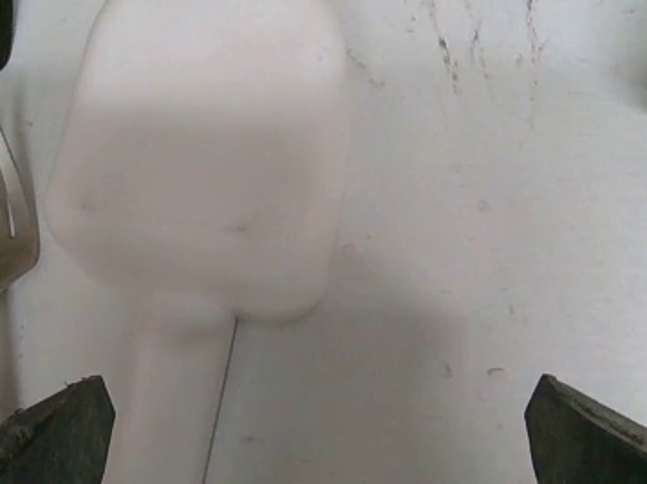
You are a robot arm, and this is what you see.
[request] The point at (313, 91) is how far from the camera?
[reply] 16.6 cm
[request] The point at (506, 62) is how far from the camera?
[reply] 21.0 cm
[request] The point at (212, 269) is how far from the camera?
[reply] 16.3 cm
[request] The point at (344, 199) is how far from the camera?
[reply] 19.7 cm
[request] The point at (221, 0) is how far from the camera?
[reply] 17.2 cm
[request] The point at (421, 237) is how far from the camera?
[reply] 19.2 cm
